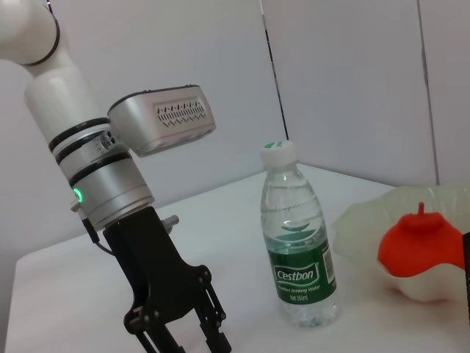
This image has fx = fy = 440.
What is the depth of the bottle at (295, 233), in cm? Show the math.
Physical span ≈ 17.8 cm
Edge pixels: (274, 144), (317, 325)
Span in the image = √((317 − 274)² + (325 − 144)²) = 186 px
Distance = focal length × physical span ÷ span in the image = 440 × 17.8 ÷ 186 = 42.1 cm
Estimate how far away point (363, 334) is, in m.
0.405
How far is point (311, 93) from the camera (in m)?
0.897
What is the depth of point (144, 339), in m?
0.351
